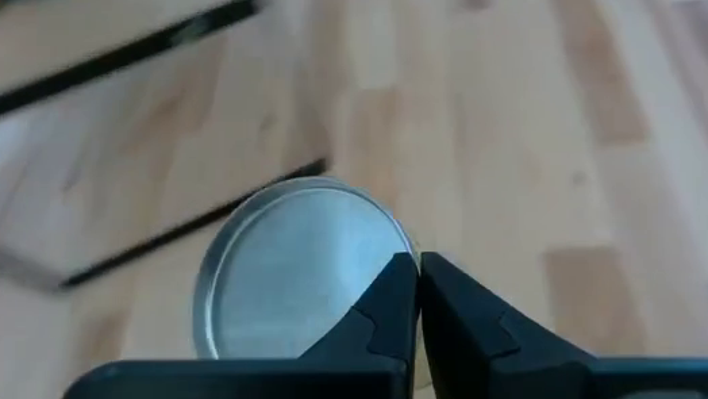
Q1. Estimate the distance between the camera and the point at column 646, row 280. In mm, please.
A1. 245

Q2. Estimate the distance between the camera and the point at column 68, row 160. In mm, please.
A2. 365

Q3. Estimate the distance between the camera and the point at column 641, row 142. In mm, please.
A3. 288

Q4. Estimate the distance between the camera and the point at column 73, row 107. In mm, please.
A4. 395

Q5. Estimate the distance between the camera and the point at column 566, row 336. In mm, please.
A5. 238

Q6. Estimate the distance between the camera and the point at column 304, row 56. In mm, please.
A6. 381

